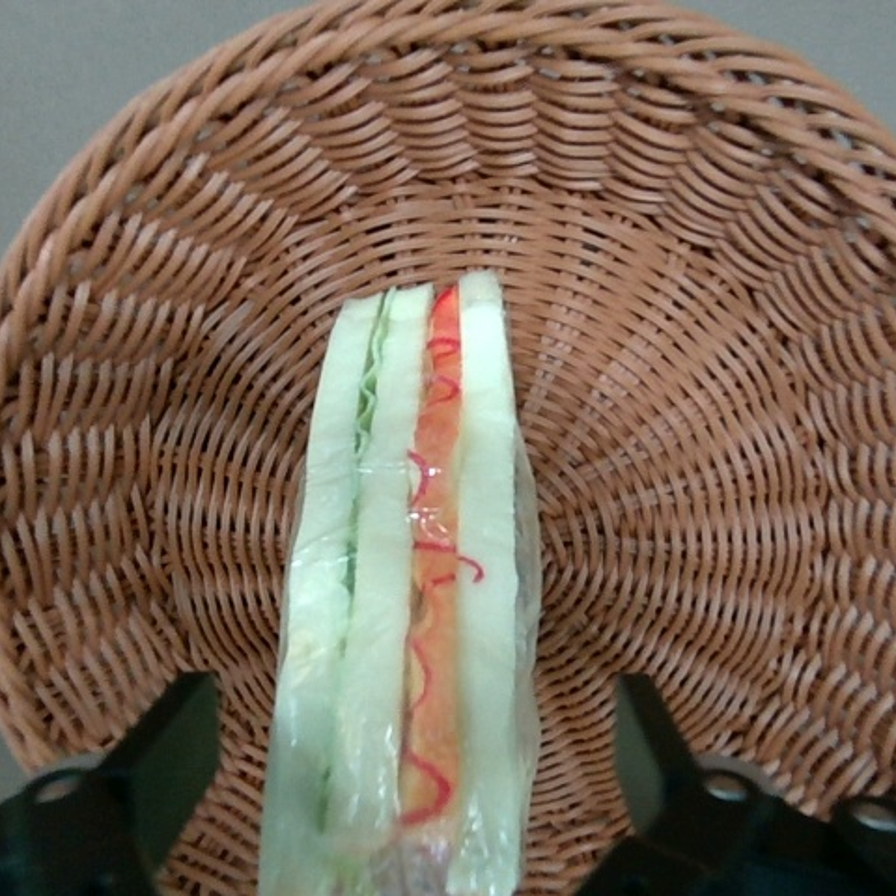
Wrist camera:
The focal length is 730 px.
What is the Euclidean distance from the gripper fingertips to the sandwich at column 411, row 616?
0.026 metres from the fingertips.
